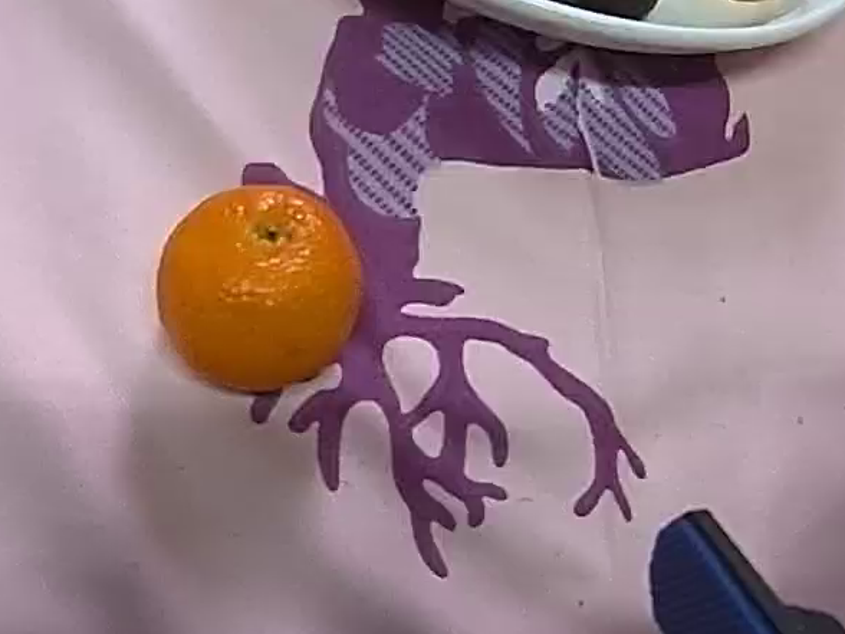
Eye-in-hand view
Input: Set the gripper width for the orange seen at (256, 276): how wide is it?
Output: 1.8 inches.
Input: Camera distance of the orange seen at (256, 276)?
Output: 7.4 inches.
